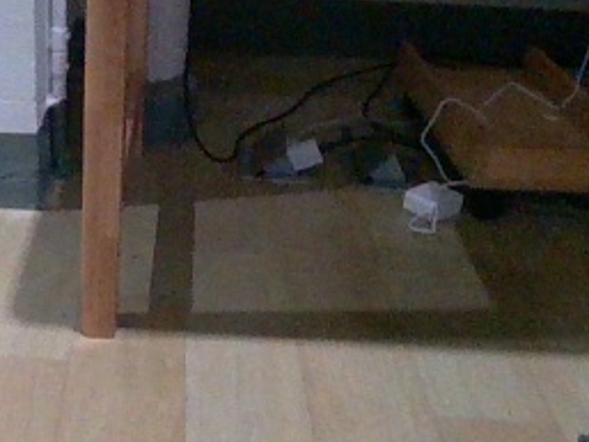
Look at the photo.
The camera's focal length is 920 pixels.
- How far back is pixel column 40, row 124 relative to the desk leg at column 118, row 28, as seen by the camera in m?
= 0.295
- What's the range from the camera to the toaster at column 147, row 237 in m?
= not found
